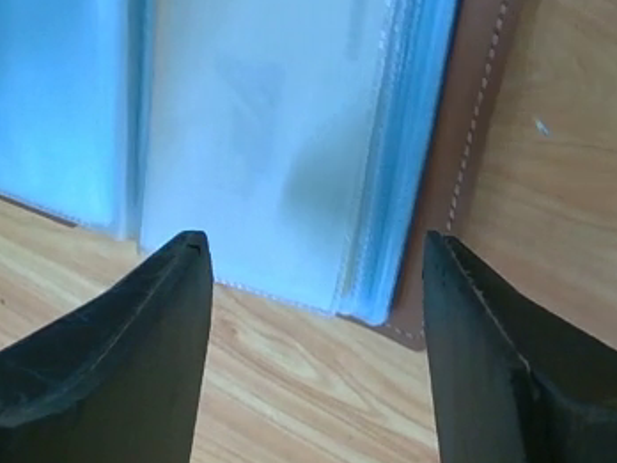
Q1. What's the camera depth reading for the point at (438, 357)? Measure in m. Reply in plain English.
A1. It's 0.127 m away.

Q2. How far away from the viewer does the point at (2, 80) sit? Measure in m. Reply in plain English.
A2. 0.191 m.

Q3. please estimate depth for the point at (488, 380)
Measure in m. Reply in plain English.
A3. 0.090 m, roughly.

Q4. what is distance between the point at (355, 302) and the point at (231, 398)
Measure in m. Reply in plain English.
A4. My estimate is 0.062 m.

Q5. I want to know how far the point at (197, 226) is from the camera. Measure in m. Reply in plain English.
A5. Approximately 0.184 m.

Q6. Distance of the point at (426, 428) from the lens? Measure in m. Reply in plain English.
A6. Around 0.198 m.

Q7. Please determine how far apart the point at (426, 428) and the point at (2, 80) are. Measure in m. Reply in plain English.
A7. roughly 0.139 m

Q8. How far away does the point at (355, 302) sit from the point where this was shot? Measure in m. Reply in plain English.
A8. It's roughly 0.178 m from the lens.

